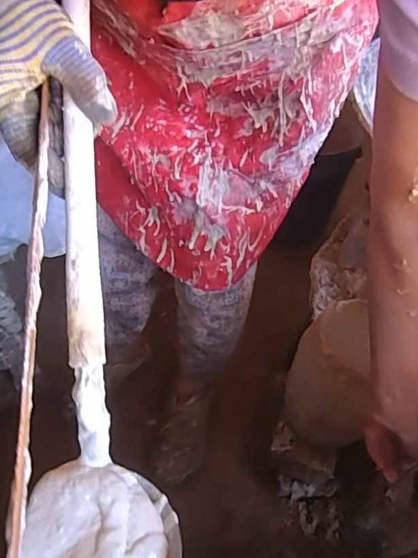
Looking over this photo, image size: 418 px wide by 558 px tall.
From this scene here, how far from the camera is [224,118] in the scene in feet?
1.836

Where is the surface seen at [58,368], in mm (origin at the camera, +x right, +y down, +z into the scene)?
(-310, 185, 972)

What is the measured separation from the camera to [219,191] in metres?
0.569

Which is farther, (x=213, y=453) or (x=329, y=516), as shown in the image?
(x=213, y=453)

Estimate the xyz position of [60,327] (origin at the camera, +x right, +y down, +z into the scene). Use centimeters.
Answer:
(-31.3, 10.3, 99.0)

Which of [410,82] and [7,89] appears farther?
[7,89]

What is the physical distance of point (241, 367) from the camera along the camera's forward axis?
108.6 cm

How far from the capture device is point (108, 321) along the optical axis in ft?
3.108

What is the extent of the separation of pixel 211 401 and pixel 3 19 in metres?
0.896

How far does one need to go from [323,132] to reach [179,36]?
203 millimetres

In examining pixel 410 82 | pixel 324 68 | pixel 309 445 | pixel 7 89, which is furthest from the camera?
pixel 309 445

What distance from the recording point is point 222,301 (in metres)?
0.683

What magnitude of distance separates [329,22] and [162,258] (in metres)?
0.343

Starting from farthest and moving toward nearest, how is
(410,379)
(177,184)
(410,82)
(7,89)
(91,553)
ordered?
1. (177,184)
2. (410,379)
3. (7,89)
4. (91,553)
5. (410,82)

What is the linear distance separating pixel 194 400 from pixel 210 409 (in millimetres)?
71

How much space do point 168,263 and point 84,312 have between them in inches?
14.82

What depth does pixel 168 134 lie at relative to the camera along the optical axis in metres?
0.565

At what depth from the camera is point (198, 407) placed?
1.034 metres

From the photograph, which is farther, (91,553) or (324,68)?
(324,68)

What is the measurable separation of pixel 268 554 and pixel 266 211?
2.227 ft

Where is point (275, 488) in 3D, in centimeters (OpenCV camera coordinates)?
(12.9, 41.3, 96.2)

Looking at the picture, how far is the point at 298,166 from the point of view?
1.830ft

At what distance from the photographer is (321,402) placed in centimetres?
72.7
